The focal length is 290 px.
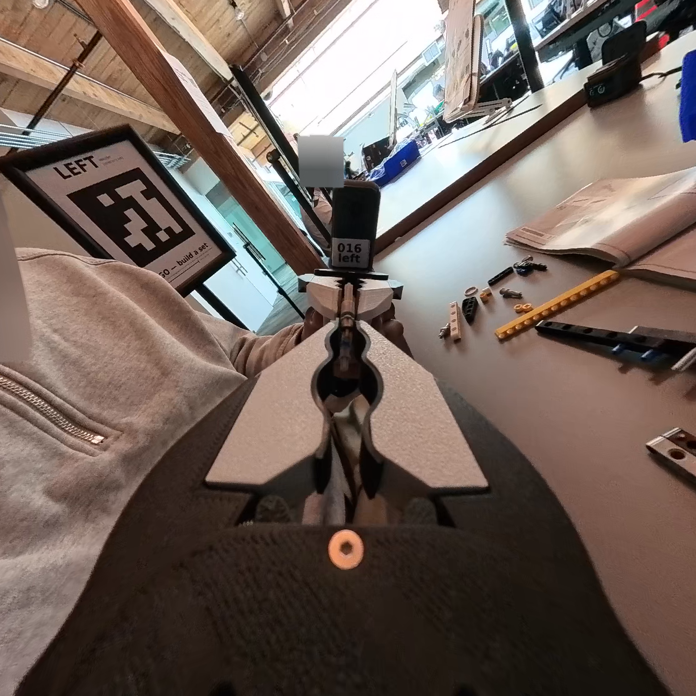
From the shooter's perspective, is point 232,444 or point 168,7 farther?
point 168,7

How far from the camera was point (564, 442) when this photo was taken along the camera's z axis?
0.584ft

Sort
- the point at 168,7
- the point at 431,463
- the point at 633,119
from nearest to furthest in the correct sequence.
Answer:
1. the point at 431,463
2. the point at 633,119
3. the point at 168,7

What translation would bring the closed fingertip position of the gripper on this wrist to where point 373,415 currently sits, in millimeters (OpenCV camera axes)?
(7, 33, -72)

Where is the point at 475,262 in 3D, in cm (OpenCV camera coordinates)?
(18.2, -12.2, 41.8)

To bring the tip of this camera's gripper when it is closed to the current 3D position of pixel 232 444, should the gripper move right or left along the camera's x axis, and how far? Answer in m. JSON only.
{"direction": "left", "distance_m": 0.029}

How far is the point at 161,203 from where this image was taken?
61.4cm

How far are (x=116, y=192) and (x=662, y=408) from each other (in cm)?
80.0

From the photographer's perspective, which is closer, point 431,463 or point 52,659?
point 52,659

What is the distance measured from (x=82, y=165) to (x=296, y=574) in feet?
2.490

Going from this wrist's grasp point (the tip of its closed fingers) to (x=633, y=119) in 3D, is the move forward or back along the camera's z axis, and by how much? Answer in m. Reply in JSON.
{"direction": "forward", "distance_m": 0.295}

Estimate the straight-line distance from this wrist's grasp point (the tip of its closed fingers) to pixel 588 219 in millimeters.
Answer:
336

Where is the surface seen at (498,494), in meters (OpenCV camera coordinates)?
(0.032, 0.031, 0.062)

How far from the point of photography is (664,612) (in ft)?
0.370

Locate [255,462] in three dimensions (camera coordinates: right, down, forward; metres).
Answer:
(-0.022, 0.027, 0.068)

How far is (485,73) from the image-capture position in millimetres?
3855

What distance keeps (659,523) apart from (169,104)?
2241 millimetres

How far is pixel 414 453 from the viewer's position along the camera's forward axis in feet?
0.231

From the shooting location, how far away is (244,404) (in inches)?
3.32

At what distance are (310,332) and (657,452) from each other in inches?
9.59

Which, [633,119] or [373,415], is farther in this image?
[633,119]

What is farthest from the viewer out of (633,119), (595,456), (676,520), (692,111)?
(633,119)

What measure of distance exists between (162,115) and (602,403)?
6.428 m

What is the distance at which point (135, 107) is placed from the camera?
153.91 inches

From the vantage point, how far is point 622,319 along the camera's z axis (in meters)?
0.213

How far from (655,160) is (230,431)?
1.701 ft

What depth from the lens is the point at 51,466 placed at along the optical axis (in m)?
0.175
